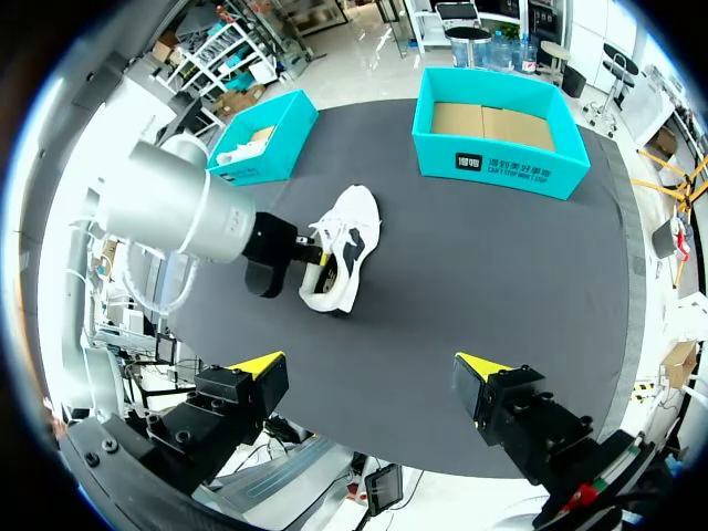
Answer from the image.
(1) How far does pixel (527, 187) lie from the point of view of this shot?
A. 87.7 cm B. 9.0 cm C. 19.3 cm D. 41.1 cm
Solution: D
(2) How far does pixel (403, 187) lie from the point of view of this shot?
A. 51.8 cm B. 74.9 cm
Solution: A
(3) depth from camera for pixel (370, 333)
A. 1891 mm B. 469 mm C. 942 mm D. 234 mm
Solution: B
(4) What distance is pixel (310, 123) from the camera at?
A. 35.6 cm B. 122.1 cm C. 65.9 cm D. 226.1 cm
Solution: C
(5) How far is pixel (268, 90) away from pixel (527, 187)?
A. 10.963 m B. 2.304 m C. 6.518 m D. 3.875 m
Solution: D
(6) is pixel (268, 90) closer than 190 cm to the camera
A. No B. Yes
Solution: A
